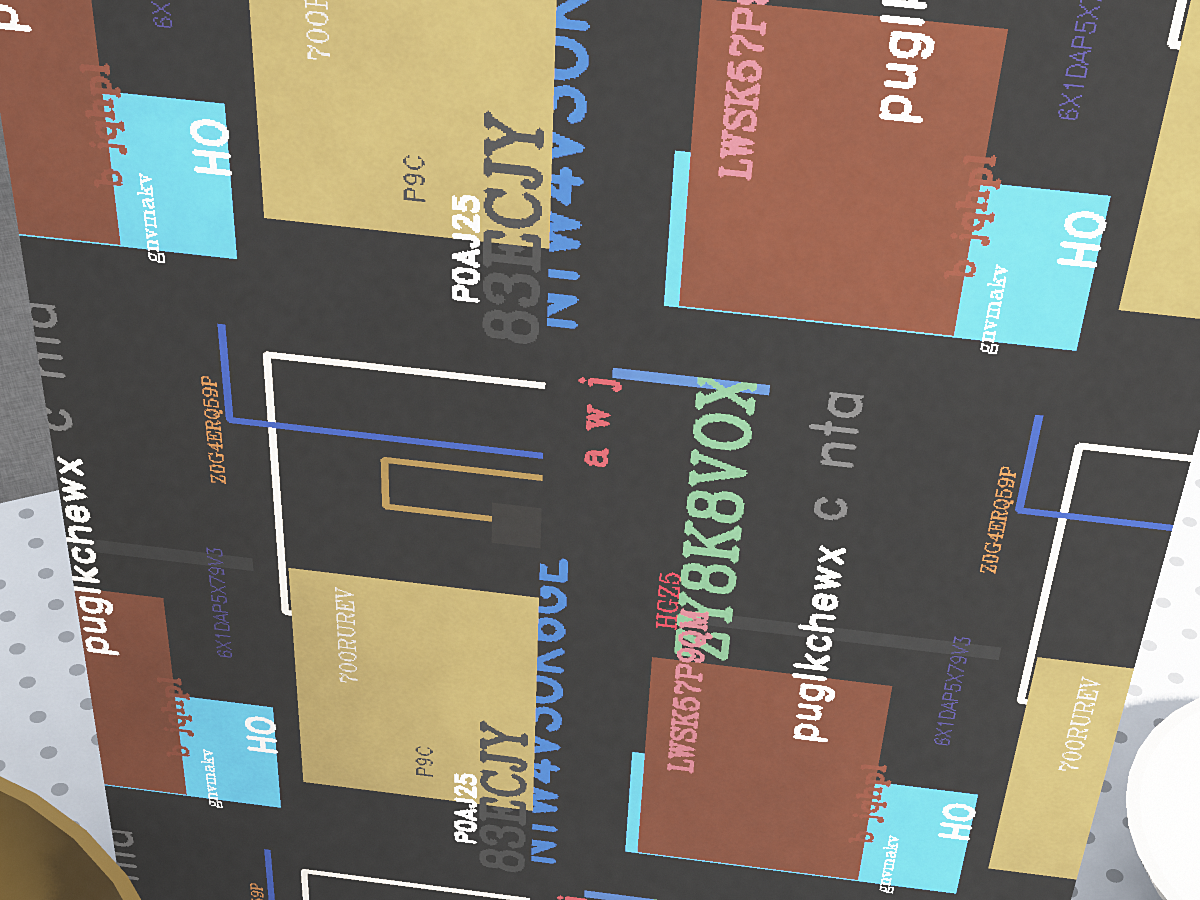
- Estimate, in the real 3D scene, the distance from the point at (535, 721) to the point at (383, 246). I need it in centimeters. No need to be exact. Reply in plain English.
- Around 11 cm, point to point.
- What's the additional depth of the point at (1133, 700) compared with the point at (535, 721)? I need it in centimeters. No need to be exact. Reply in plain English.
- It's 13 cm deeper.
- What depth does the camera see the point at (179, 439) at? I need it in centimeters. No need to be exact. Reply in plain English.
- It's 39 cm away.
